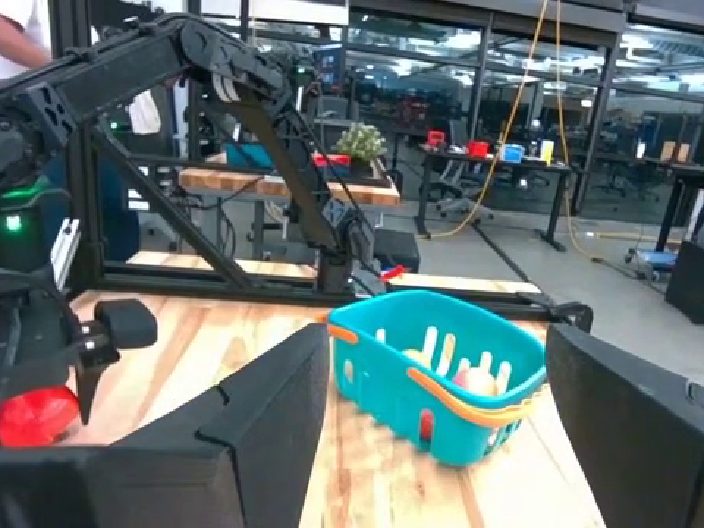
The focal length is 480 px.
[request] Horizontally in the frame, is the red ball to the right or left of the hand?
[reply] Left.
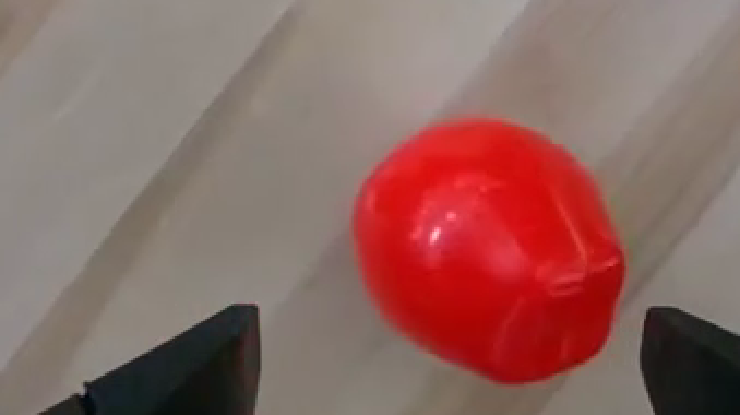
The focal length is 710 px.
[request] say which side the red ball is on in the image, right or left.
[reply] Right.
